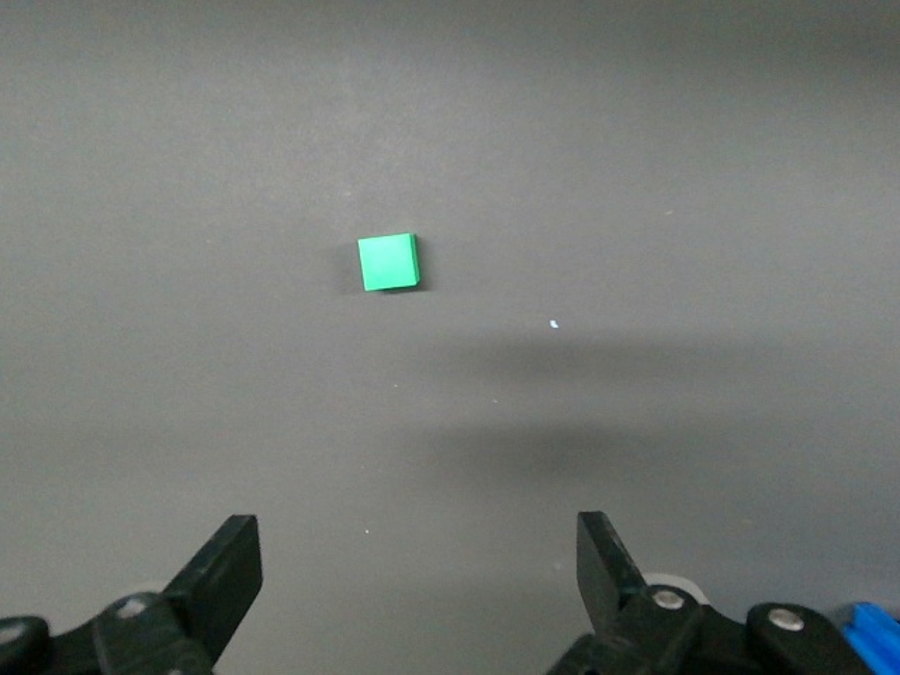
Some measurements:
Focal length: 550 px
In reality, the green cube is 1.5in wide.
